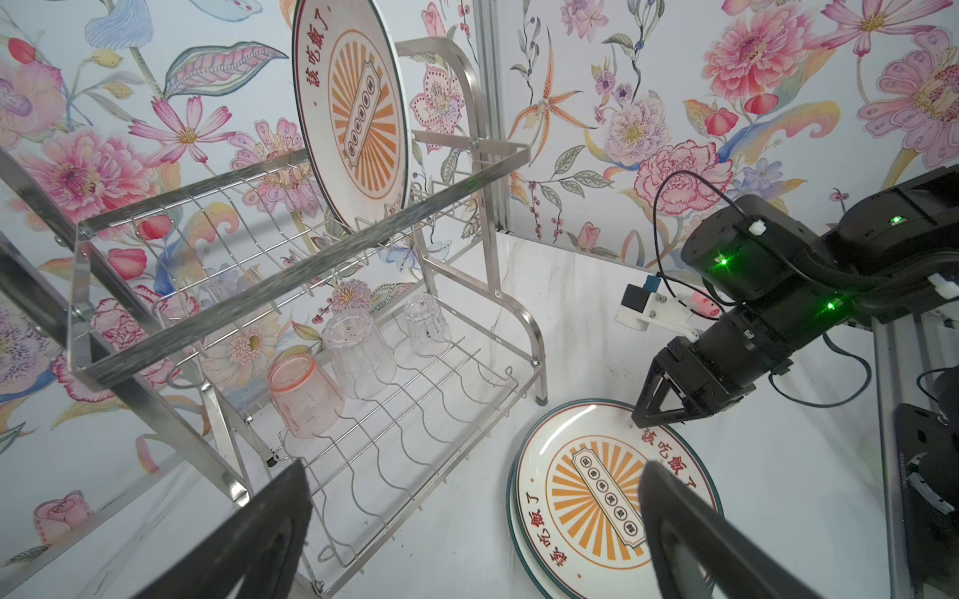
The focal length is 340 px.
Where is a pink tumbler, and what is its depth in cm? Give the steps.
Location: (307, 398)
Edge pixels: (284, 358), (325, 430)
Apparent span = √((325 - 284)² + (430 - 358)²) = 83 px
Actual span ≈ 10.0 cm
Depth = focal length × actual span / apparent span = 340 × 10.0 / 83 = 41.0 cm
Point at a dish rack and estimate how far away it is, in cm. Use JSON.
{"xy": [401, 438], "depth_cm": 46.5}
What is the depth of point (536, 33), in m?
0.676
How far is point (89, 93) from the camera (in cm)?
36.7
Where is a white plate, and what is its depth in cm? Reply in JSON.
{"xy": [347, 82], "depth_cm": 29.7}
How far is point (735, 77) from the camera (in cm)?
51.9
